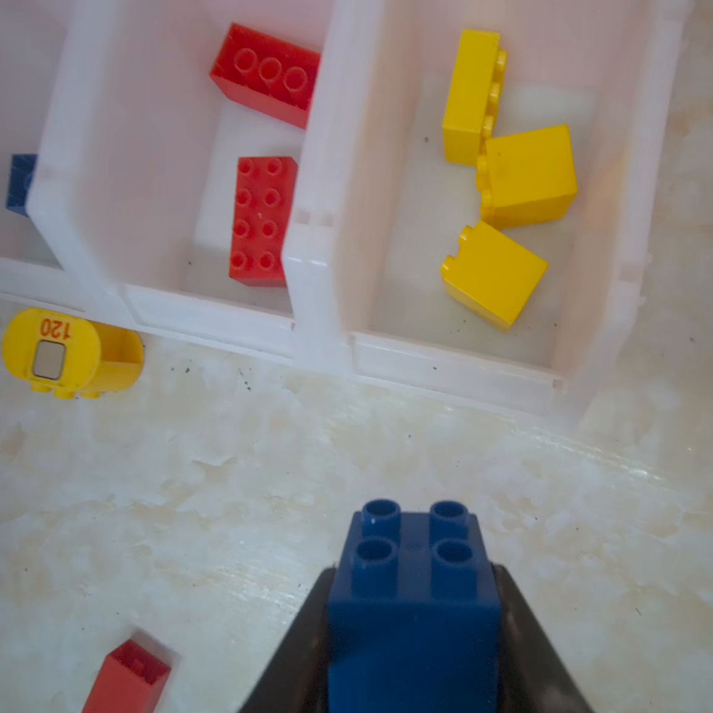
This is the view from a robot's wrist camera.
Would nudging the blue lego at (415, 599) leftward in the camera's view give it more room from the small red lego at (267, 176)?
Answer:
no
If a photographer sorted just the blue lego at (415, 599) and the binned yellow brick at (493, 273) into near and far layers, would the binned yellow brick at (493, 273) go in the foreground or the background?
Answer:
the background
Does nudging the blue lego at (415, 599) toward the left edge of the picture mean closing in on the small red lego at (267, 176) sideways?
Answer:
yes
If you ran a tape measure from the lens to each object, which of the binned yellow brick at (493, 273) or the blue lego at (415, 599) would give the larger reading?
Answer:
the binned yellow brick
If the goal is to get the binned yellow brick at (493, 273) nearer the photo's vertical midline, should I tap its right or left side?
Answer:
right
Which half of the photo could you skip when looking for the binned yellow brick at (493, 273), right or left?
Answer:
left
